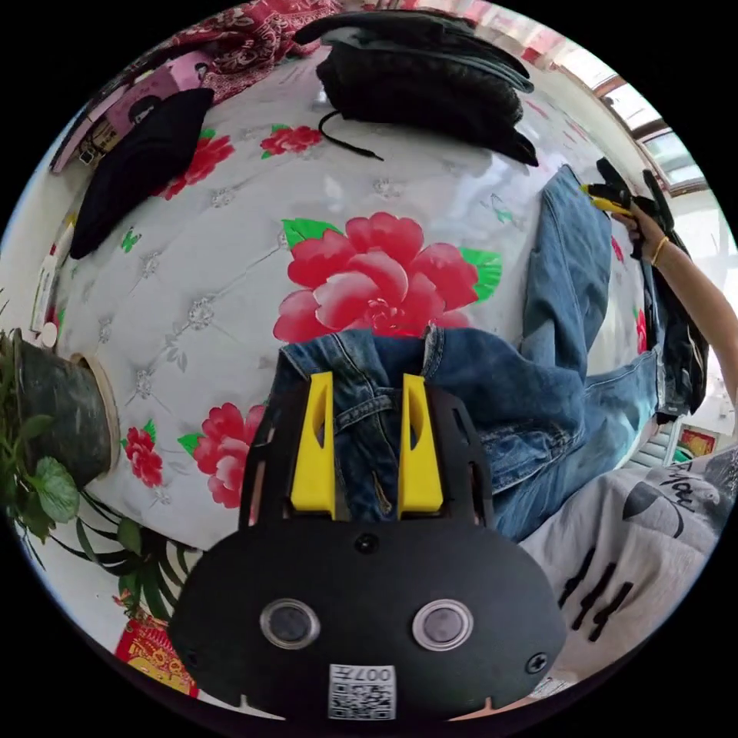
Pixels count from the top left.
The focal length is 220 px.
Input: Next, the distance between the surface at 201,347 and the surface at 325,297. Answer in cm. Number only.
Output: 15.0
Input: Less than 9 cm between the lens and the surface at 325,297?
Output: nope
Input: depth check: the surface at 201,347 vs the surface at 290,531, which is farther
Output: surface at 201,347
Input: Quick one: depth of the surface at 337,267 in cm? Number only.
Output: 20.6
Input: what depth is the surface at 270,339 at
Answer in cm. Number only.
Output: 20.2
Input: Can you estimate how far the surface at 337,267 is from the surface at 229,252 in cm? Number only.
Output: 12.9
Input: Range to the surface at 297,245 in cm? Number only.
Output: 20.0
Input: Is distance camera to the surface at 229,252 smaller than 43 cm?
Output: yep
